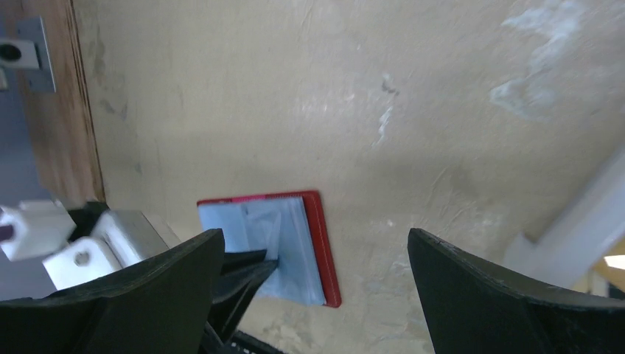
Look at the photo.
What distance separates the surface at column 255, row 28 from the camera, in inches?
I'd say 10.2 in.
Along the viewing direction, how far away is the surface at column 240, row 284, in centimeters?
Approximately 23.3 cm.
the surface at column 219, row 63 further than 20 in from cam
Nope.
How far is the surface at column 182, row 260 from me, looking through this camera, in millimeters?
About 101 mm.
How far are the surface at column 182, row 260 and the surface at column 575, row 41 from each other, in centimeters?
I get 20.2 cm.
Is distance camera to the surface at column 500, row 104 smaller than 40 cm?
Yep.
